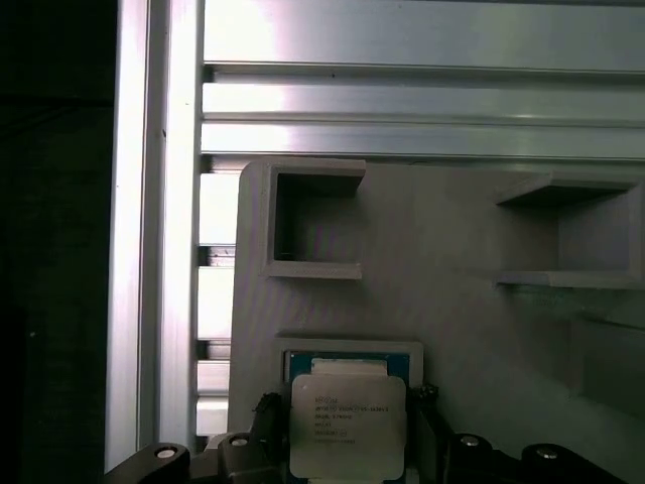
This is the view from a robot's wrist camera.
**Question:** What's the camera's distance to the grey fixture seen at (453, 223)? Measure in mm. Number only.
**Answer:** 167

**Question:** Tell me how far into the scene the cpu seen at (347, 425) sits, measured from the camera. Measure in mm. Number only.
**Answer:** 144

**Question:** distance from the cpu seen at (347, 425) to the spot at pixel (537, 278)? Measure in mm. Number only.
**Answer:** 84

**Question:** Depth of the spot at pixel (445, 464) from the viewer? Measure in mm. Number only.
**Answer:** 108

